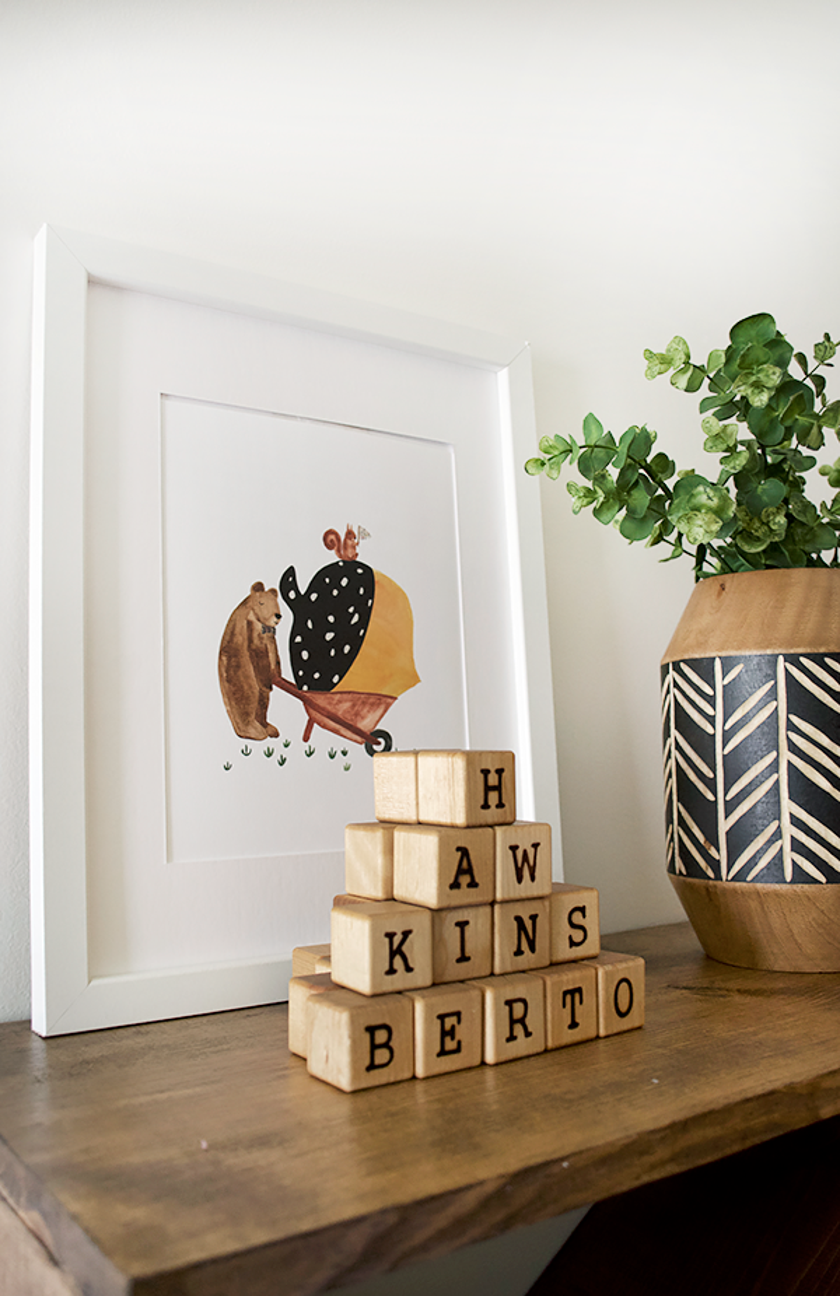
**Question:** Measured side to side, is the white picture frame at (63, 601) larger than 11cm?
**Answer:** yes

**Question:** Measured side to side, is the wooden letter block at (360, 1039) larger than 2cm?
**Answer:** yes

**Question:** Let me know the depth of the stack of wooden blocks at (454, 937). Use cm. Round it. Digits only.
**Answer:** 52

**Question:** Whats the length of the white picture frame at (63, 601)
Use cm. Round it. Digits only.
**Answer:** 38

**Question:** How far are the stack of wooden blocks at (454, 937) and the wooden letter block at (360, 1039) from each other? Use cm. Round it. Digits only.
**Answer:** 6

